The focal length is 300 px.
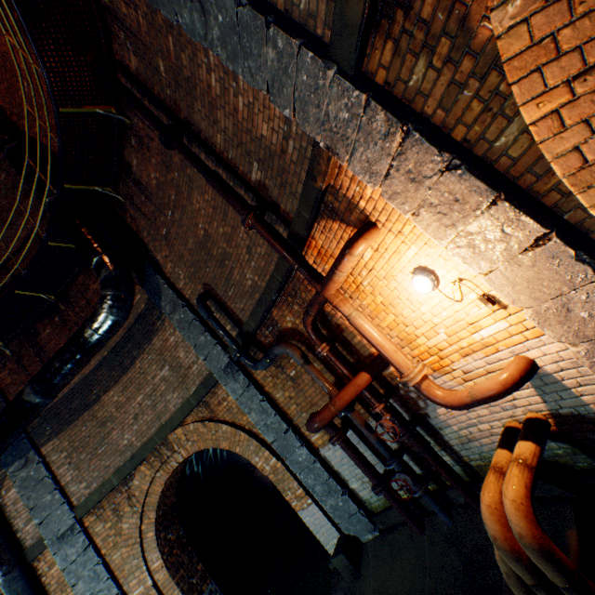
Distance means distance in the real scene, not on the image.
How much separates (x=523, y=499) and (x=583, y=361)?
1.27 meters

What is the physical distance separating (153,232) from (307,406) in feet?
17.0

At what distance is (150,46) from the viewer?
174 inches

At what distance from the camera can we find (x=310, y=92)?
2.58 meters

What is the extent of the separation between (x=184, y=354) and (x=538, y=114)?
7.25 metres

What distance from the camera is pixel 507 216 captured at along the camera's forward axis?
2.00 meters

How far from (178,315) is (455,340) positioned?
568 cm

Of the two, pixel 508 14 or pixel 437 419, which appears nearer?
pixel 508 14

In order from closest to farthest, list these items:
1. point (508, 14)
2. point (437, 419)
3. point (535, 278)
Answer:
point (508, 14) < point (535, 278) < point (437, 419)

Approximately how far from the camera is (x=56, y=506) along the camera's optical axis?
6906 mm

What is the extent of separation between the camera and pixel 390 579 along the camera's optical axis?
4723 millimetres

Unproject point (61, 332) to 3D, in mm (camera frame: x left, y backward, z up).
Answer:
(6511, -8219, -963)

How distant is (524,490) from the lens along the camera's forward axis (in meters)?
2.54

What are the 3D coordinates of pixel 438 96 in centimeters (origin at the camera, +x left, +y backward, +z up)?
(-96, -202, 137)

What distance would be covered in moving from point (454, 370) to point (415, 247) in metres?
1.64

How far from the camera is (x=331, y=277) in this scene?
362 centimetres

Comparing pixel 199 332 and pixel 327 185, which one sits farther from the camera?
pixel 199 332

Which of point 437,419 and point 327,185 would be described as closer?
point 327,185

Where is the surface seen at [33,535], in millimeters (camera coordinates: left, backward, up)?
(6053, -6809, -5436)

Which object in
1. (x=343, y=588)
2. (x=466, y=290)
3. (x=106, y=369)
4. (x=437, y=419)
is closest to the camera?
(x=466, y=290)

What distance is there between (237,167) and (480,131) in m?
3.40

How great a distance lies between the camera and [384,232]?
3217 mm

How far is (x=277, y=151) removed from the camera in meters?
3.71
